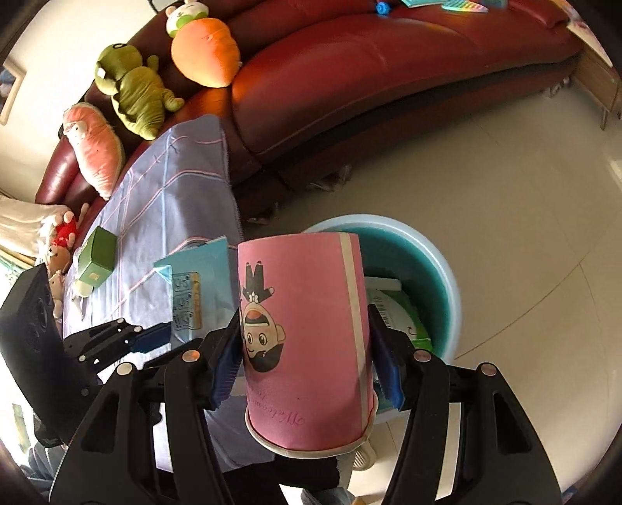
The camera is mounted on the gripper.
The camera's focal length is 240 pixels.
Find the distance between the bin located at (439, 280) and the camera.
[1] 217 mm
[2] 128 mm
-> 1
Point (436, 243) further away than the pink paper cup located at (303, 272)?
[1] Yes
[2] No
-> 1
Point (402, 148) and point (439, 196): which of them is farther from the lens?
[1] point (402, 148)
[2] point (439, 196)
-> 1
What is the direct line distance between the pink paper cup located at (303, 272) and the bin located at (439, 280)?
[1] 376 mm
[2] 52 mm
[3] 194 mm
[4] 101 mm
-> 3
